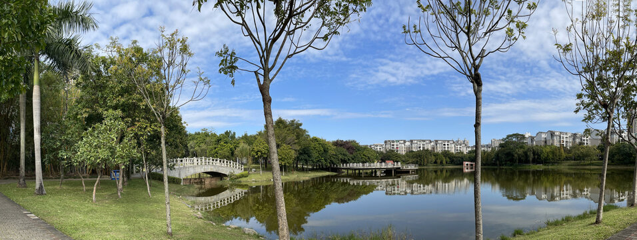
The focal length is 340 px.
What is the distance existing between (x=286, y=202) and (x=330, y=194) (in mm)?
6021

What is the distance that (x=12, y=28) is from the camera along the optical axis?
18.0ft

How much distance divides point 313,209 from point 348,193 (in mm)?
8868

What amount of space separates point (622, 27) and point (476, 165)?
8.73 meters

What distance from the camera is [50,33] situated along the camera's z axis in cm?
1454

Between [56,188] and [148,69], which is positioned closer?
[148,69]

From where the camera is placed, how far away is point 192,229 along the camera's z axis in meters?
10.7

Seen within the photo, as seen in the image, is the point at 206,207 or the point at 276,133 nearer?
the point at 206,207

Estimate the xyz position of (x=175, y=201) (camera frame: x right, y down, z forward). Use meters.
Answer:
(-7.58, 4.33, 17.81)

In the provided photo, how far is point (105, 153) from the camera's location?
12758 mm

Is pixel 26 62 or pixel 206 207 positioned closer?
pixel 26 62

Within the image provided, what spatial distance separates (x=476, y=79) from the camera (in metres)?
5.63

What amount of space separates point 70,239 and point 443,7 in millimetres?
9511

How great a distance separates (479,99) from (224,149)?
52047 mm

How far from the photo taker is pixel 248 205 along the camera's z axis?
67.9 ft

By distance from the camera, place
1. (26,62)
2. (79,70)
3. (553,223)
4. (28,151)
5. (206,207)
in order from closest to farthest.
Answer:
(26,62) < (553,223) < (79,70) < (206,207) < (28,151)

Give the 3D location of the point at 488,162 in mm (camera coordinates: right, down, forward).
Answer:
(39524, 9823, 78000)

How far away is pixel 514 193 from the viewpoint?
26453mm

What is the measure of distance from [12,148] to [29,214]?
17152 millimetres

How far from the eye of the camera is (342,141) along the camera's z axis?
243 feet

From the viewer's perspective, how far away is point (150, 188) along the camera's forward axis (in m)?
22.0

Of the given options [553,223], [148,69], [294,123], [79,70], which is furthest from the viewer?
[294,123]

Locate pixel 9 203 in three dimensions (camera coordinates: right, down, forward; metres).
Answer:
(-11.09, 2.98, 12.06)
